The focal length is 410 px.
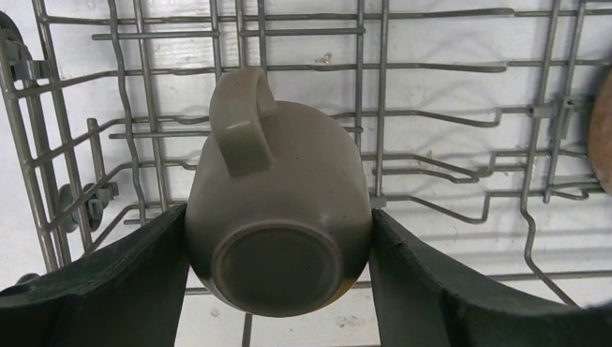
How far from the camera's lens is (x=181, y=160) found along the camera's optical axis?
0.849ft

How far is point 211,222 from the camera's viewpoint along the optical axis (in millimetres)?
113

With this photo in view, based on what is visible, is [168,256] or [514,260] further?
[514,260]

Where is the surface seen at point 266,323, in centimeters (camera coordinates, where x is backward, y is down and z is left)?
(-30.6, 11.3, 3.0)

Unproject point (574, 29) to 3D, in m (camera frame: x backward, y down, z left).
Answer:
(-0.246, -0.087, -0.162)

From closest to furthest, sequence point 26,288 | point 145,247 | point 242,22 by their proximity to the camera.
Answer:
point 26,288
point 145,247
point 242,22

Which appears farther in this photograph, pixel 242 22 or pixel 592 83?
pixel 592 83

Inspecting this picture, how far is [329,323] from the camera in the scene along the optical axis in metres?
0.309

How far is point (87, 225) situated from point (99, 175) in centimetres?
2.9

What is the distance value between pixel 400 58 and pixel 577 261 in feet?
0.666

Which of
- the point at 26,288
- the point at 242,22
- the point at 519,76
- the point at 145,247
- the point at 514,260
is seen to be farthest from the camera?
the point at 514,260

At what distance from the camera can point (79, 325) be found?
69 millimetres

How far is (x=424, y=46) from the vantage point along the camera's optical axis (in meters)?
0.246

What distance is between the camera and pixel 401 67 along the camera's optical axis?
24.7 centimetres

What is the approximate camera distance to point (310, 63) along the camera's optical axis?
0.803 ft

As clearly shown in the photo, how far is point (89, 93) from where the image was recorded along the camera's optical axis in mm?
243

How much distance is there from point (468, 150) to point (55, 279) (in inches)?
9.76

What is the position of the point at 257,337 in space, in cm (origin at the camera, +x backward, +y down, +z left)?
(-31.0, 12.5, 3.8)

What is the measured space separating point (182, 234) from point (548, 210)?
0.861ft

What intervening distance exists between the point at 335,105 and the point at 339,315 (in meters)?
0.158

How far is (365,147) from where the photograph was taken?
26.4 cm

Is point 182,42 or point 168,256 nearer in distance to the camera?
point 168,256

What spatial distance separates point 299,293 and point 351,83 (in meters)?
0.162
